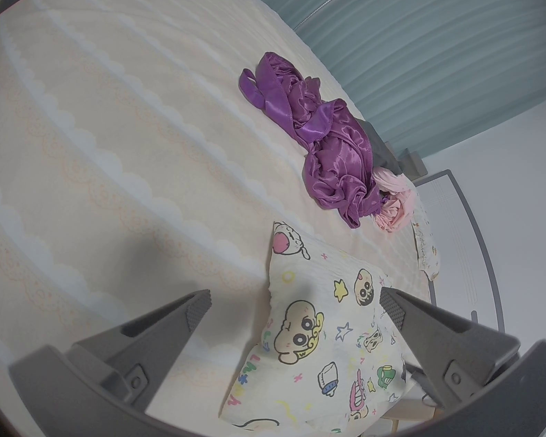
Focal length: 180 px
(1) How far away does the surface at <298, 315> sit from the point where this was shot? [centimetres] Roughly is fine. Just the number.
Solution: 13
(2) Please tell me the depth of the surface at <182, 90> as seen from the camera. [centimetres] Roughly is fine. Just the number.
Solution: 16
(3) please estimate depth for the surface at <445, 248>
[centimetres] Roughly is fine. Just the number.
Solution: 92
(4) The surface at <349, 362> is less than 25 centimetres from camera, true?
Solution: yes
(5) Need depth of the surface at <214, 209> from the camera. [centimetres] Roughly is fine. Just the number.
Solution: 15
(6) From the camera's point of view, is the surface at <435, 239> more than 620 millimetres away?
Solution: yes
